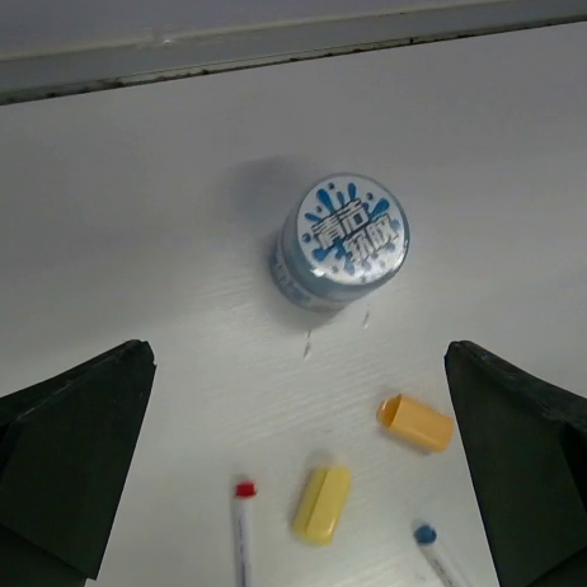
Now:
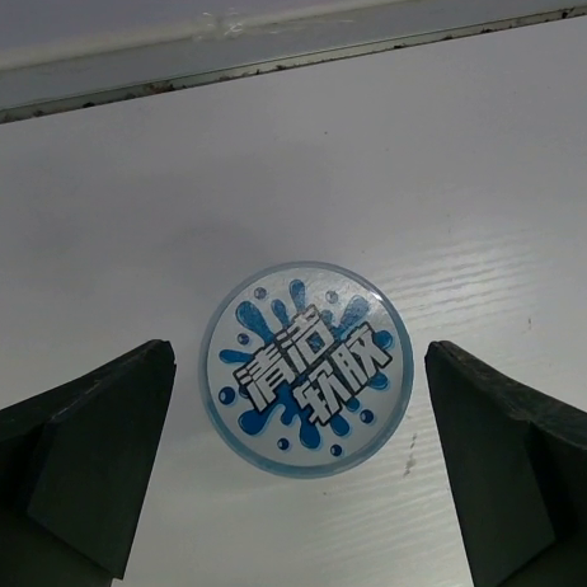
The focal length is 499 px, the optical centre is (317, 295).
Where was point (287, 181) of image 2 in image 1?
[214, 156]
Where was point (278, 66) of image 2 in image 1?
[204, 70]
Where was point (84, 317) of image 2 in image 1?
[63, 256]
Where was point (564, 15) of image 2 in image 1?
[410, 42]
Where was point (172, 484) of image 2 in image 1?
hidden
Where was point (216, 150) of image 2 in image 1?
[159, 133]
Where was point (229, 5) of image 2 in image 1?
[163, 21]
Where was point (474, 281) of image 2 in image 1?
hidden
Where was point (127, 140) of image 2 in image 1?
[89, 123]
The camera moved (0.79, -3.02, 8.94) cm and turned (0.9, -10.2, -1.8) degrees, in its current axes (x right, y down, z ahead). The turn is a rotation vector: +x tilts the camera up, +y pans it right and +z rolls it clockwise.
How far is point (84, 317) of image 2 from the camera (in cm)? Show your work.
Same point in image 1: (63, 256)
Lens distortion: small
With the camera's turn undone = (63, 256) rotated by (-0.9, 10.2, 1.8) degrees = (168, 260)
Parallax in x = 168 − 84 = 84 px
Pixels from centre = 168 − 317 = -149 px
Depth = (focal length × move right − pixels from centre × move ahead) ÷ parallax = (499 × 0.79 − (-149) × 8.94) ÷ 84 = (394.21 − (-1332.06)) ÷ 84 = 1726.27 ÷ 84 = 20.6 cm
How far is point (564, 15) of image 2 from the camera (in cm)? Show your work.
Same point in image 1: (410, 42)
Lens distortion: small
With the camera's turn undone = (410, 42) rotated by (-0.9, 10.2, 1.8) degrees = (513, 43)
Parallax in x = 513 − 564 = -51 px
Pixels from centre = 513 − 317 = 196 px
Depth = (focal length × move right − pixels from centre × move ahead) ÷ parallax = (499 × 0.79 − 196 × 8.94) ÷ (-51) = (394.21 − 1752.24) ÷ (-51) = -1358.03 ÷ (-51) = 26.6 cm
